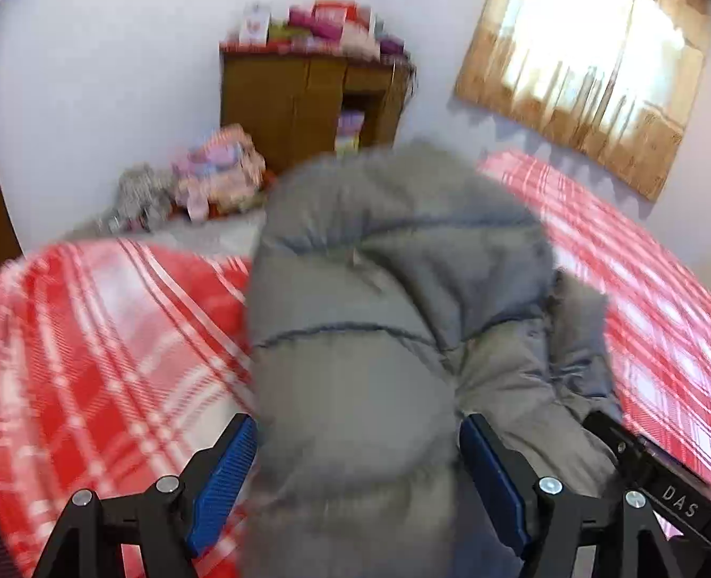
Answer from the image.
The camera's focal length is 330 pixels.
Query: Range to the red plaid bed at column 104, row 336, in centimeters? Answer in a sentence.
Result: The distance from the camera to the red plaid bed at column 104, row 336 is 18.3 cm.
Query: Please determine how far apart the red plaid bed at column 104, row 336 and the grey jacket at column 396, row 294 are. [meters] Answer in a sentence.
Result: A string stretched from the red plaid bed at column 104, row 336 to the grey jacket at column 396, row 294 would measure 0.205 m.
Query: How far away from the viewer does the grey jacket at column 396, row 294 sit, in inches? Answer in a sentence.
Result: The range from the camera to the grey jacket at column 396, row 294 is 5.6 in.
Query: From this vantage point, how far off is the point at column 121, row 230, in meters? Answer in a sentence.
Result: Looking through the camera, the point at column 121, row 230 is about 1.223 m away.
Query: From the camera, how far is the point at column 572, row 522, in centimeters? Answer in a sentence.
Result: The point at column 572, row 522 lies at roughly 4.7 cm from the camera.
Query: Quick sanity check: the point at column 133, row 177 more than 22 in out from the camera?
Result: yes
